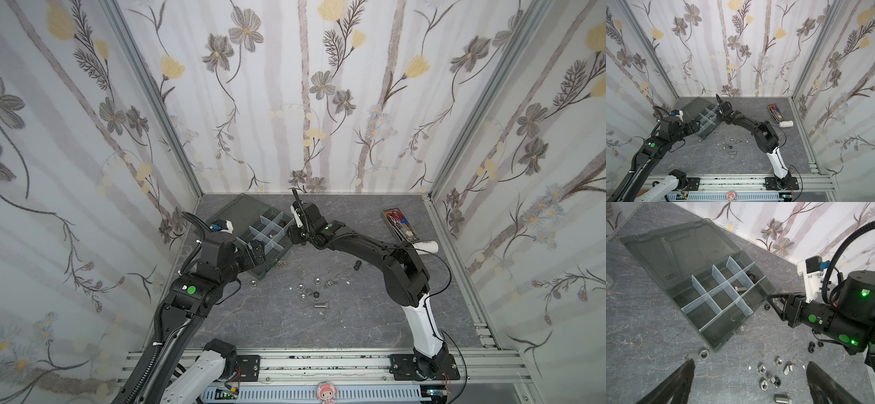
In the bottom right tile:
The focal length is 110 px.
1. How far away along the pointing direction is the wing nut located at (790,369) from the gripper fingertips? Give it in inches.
7.2 inches
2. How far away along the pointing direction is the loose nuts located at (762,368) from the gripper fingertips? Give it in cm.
16.9 centimetres
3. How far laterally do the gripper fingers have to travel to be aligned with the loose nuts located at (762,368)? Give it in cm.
Right 4.2 centimetres
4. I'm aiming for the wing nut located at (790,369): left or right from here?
Right
